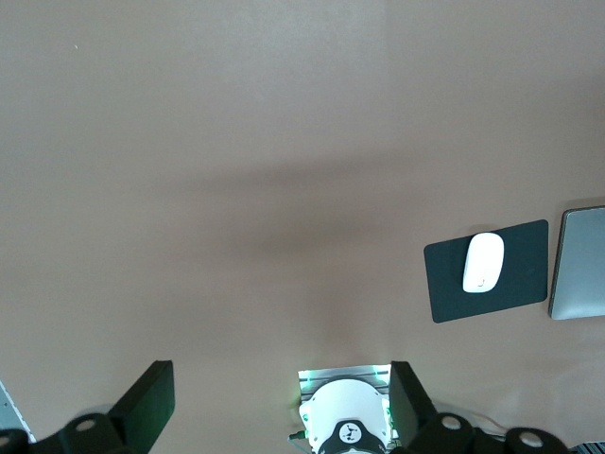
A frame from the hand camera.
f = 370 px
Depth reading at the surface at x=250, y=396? Around 727 millimeters
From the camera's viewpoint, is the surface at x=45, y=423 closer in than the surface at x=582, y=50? Nope
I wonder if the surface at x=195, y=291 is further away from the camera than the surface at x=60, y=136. Yep
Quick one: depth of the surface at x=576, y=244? Around 600 millimeters
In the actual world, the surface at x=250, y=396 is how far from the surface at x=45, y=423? Around 429 millimeters
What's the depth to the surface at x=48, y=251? Around 601 millimeters
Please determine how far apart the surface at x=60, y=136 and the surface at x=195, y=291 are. Around 312 millimeters
